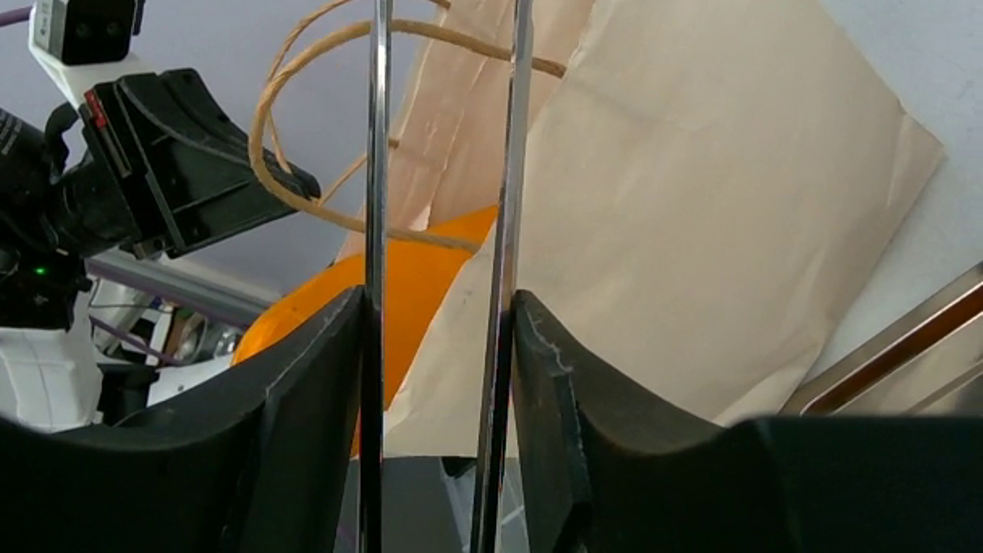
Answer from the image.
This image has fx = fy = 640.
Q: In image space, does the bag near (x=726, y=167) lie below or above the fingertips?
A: above
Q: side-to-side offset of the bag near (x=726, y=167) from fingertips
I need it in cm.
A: 12.0 cm to the right
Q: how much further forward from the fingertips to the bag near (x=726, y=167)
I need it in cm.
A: 11.6 cm
